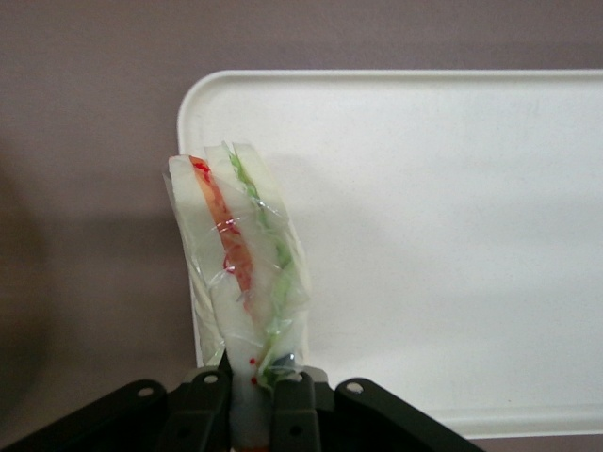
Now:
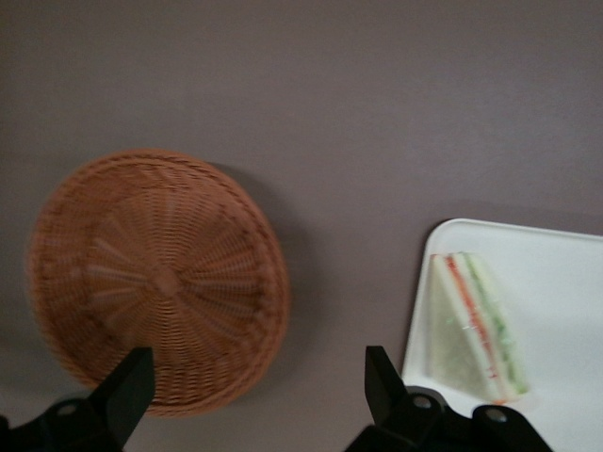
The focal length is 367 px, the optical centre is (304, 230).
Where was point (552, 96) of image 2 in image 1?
out of view
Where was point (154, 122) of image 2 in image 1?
out of view
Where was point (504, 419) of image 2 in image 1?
on the gripper
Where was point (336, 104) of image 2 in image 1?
out of view
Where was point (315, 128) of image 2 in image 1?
out of view
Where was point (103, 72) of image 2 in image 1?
out of view
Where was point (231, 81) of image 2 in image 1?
out of view
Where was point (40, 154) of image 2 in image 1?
out of view
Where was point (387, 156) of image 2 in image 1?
out of view
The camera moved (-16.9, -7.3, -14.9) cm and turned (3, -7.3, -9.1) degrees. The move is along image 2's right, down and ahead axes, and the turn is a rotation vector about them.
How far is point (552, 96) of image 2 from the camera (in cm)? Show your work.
Same point in image 1: out of view, so can't triangulate
Depth ≈ 36.0 cm
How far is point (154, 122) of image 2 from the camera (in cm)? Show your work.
Same point in image 1: out of view, so can't triangulate
Depth ≈ 41.4 cm
